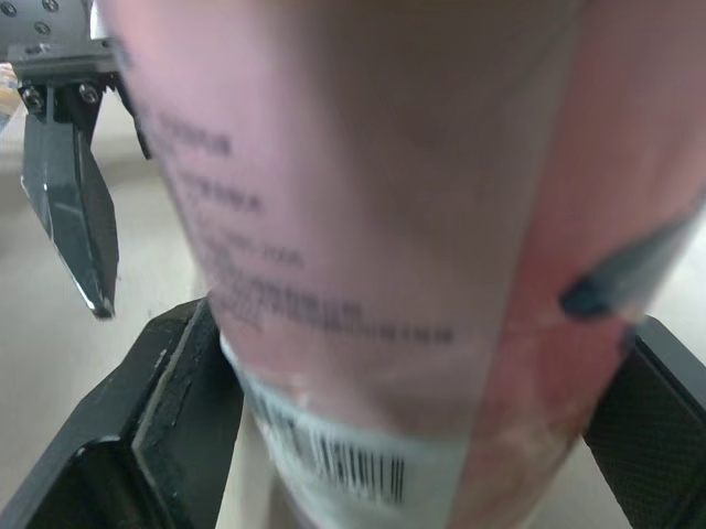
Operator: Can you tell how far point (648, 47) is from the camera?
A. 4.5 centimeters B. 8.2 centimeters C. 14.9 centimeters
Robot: A. 4.5 centimeters
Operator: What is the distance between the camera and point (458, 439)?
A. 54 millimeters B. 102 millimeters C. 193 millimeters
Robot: A. 54 millimeters
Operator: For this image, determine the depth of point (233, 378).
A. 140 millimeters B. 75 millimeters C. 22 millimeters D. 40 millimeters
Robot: B. 75 millimeters
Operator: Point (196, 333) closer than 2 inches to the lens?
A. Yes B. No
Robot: B. No
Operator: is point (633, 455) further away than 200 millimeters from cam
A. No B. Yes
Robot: A. No
